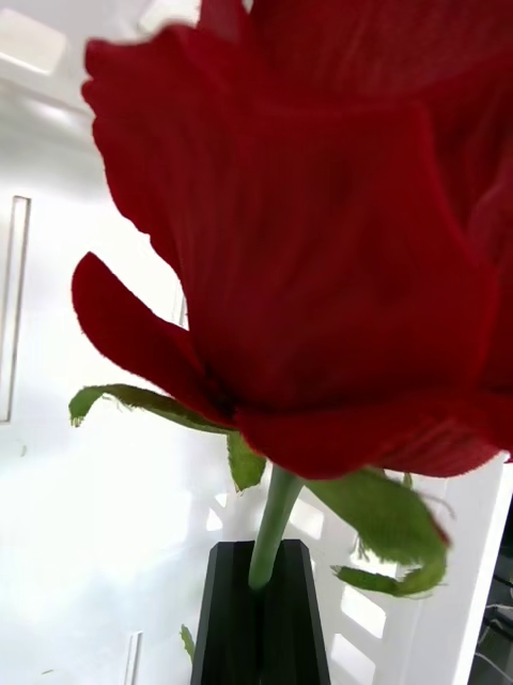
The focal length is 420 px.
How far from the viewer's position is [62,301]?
0.508 feet

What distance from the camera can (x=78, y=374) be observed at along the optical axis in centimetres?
16.3

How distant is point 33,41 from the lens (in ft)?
0.437

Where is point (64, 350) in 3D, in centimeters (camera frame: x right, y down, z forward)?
(-7.0, 0.2, 15.8)

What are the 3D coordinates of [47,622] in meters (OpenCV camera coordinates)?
(-0.085, 0.117, 0.174)

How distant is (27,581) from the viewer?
165 millimetres

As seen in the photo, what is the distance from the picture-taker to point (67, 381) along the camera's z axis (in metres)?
0.161

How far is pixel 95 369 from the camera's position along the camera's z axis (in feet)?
0.549

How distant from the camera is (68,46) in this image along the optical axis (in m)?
0.140

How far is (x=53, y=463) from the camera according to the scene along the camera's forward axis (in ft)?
0.537

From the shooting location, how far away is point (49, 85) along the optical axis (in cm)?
13.9

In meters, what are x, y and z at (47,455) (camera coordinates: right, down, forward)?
(-0.079, 0.043, 0.161)
